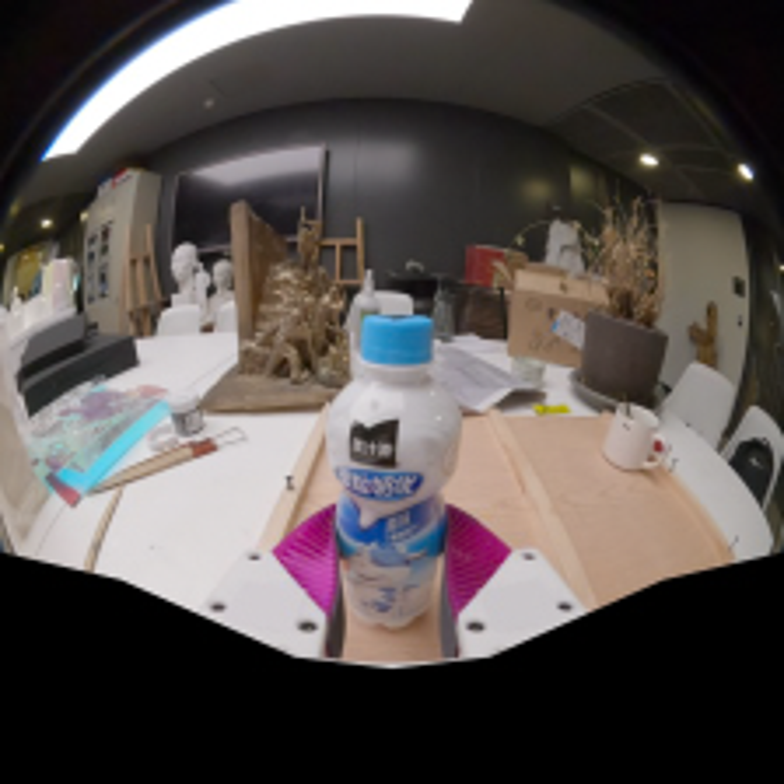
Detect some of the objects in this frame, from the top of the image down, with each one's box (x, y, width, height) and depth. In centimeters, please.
cardboard box: [466, 245, 62, 42], 195.6 cm
white plaster bust: [172, 245, 28, 59], 187.8 cm
white plaster bust: [210, 259, 24, 63], 205.5 cm
cardboard box: [508, 266, 101, 102], 80.5 cm
white chair: [374, 290, 39, 25], 183.3 cm
white chair: [214, 301, 24, 31], 141.0 cm
white chair: [158, 304, 42, 32], 150.9 cm
dark plant pot: [581, 312, 87, 94], 49.5 cm
wooden board: [203, 368, 137, 45], 50.0 cm
small paint jar: [168, 392, 35, 46], 40.1 cm
white mug: [602, 402, 66, 67], 33.7 cm
wooden board: [287, 413, 445, 249], 34.6 cm
wooden sculpting tool: [91, 427, 154, 67], 36.5 cm

